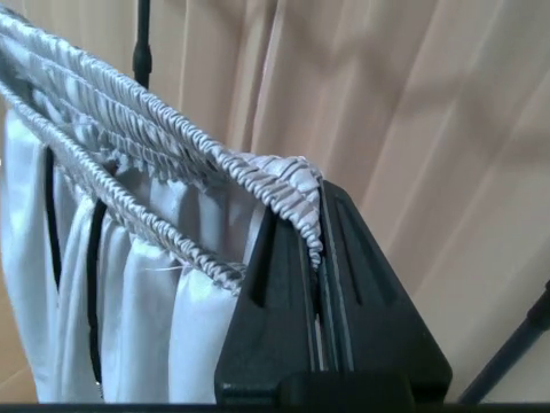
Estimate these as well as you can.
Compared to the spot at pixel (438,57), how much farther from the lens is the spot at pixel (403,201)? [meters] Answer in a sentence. The depth of the spot at pixel (403,201) exceeds that of the spot at pixel (438,57) by 0.143 metres.
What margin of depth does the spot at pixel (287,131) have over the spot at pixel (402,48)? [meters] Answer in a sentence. From the viewpoint, the spot at pixel (287,131) is farther than the spot at pixel (402,48) by approximately 0.179 metres.
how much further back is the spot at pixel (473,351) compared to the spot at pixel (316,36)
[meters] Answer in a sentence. The spot at pixel (473,351) is more remote from the camera than the spot at pixel (316,36) by 0.148 metres.
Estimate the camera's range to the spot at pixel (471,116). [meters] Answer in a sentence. The camera is separated from the spot at pixel (471,116) by 0.605 metres.
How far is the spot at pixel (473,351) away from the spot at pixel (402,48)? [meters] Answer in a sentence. The spot at pixel (402,48) lies at a distance from the spot at pixel (473,351) of about 0.665 metres.
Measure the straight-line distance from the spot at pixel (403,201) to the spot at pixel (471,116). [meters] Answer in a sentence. A string stretched from the spot at pixel (403,201) to the spot at pixel (471,116) would measure 0.206 metres.
